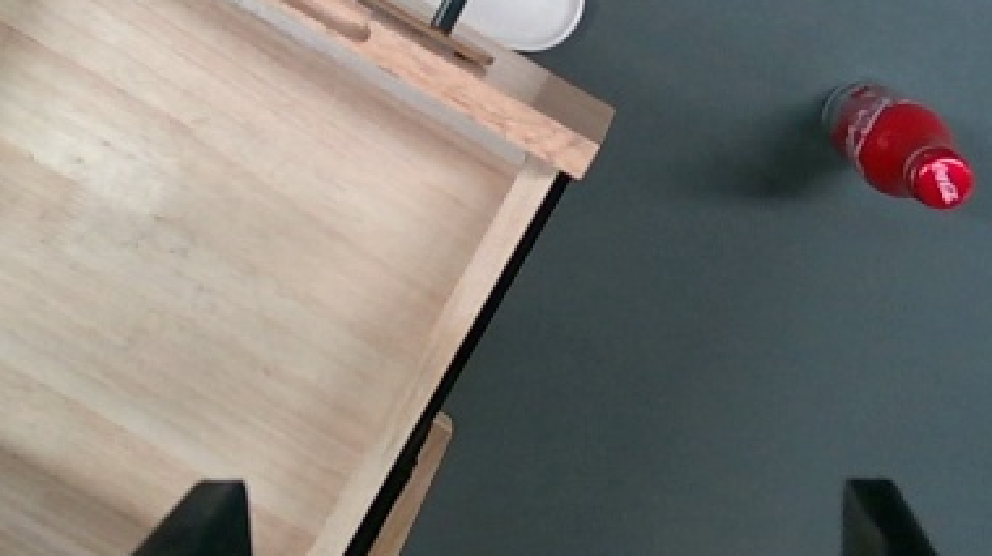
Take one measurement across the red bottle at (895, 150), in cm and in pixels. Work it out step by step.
Real size ≈ 5.0 cm
Edges: (877, 190), (917, 105)
Size in the image = √((917 - 877)² + (190 - 105)²) = 94 px
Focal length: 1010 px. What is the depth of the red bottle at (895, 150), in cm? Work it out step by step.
Distance = focal length × real size / size in the image = 1010 × 5.0 / 94 = 53.7 cm
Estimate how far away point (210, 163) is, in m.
0.433
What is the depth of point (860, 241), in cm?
64.4
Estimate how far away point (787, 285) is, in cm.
65.3
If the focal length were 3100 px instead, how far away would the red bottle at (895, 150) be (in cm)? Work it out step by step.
Distance = focal length × real size / size in the image = 3100 × 5.0 / 94 = 164.9 cm
